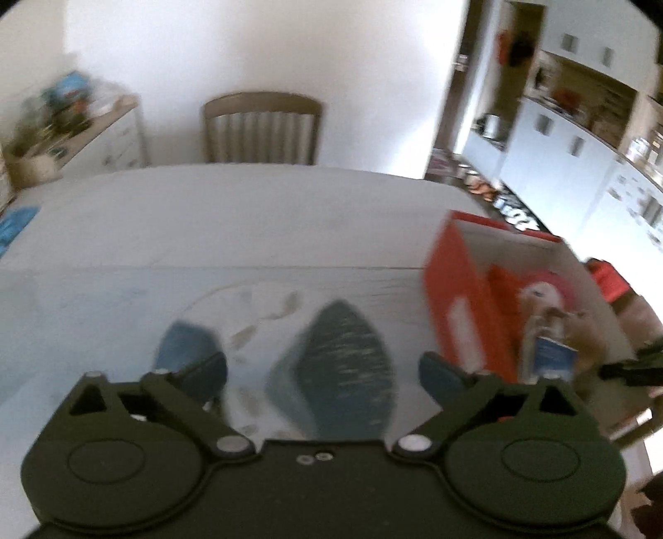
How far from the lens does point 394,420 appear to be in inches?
9.78

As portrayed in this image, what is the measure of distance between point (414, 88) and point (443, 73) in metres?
0.146

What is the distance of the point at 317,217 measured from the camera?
1.445 feet

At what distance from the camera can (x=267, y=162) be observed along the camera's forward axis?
1.091 meters

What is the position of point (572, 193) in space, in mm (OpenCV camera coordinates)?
(1582, -581, 1445)

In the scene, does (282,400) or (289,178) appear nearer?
(282,400)

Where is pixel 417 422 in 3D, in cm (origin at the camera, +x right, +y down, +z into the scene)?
(8.2, 12.3, 24.9)

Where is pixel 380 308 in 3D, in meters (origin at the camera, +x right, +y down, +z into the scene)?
(0.060, 0.027, 0.336)

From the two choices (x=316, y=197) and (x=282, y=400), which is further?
(x=316, y=197)

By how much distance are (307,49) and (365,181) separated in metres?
0.716

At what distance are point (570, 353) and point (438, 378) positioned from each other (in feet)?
0.740

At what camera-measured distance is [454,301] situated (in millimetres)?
278

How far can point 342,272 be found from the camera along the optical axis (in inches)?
14.54

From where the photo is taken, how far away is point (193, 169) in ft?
1.670

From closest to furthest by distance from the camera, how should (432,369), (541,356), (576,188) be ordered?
1. (432,369)
2. (541,356)
3. (576,188)

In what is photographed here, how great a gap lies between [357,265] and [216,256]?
0.174 metres

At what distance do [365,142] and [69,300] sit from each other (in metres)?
1.161

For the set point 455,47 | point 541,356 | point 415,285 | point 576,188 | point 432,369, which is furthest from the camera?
point 576,188

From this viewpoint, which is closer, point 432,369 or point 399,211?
point 432,369

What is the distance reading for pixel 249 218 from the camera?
0.422 meters

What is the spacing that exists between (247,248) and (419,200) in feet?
1.046

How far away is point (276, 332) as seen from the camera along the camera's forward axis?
0.981 ft

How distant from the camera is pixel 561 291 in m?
0.284
